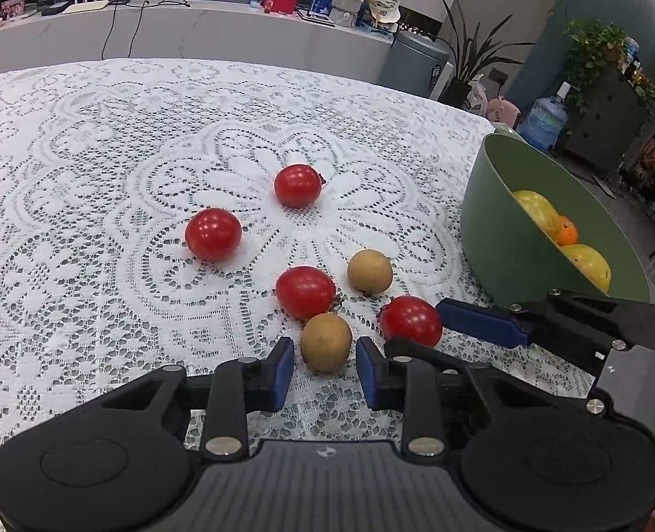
Question: At what distance from the camera does point (96, 33) appear?
A) 52.1 cm
B) 90.4 cm
C) 30.0 cm
D) 17.2 cm
Answer: B)

Question: What's the distance between point (447, 516) and point (428, 56)?
A) 152.8 cm
B) 234.5 cm
C) 359.8 cm
D) 552.1 cm
Answer: A)

Question: Estimate how far from the lens point (428, 56) is.
A) 61.1 cm
B) 236.7 cm
C) 120.3 cm
D) 31.1 cm
Answer: C)

Question: the depth at point (447, 516)?
A) 2.3 cm
B) 4.2 cm
Answer: B)

